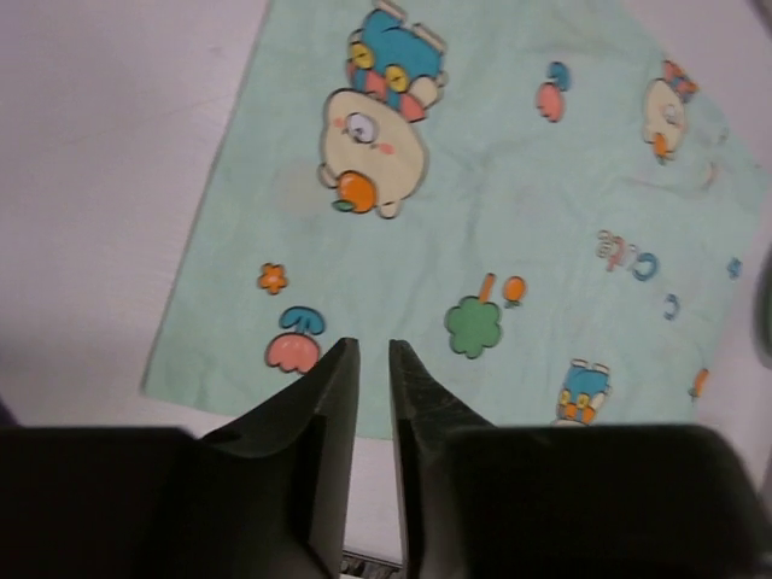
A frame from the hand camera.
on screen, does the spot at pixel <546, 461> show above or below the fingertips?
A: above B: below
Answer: B
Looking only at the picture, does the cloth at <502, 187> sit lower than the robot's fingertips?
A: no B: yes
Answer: A
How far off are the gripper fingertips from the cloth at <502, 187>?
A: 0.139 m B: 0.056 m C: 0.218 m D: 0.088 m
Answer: C
